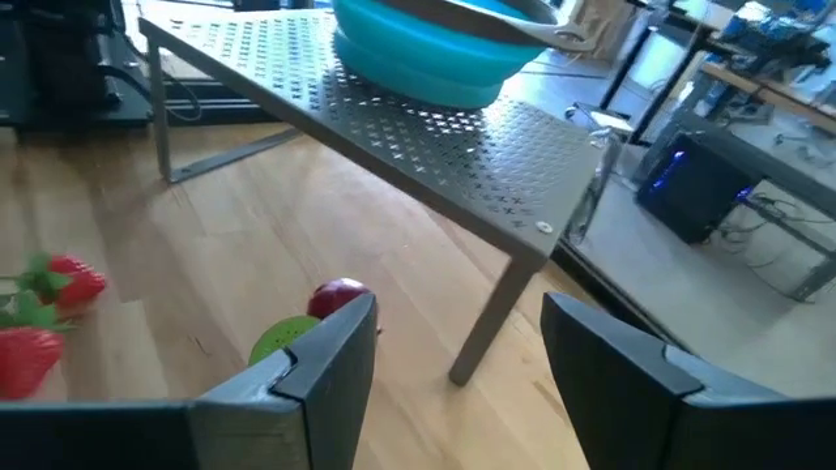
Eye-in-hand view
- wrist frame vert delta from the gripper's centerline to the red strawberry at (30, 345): Down by 0.074 m
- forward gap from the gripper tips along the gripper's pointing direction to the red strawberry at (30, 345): 0.086 m
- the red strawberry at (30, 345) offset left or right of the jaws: Left by 0.215 m
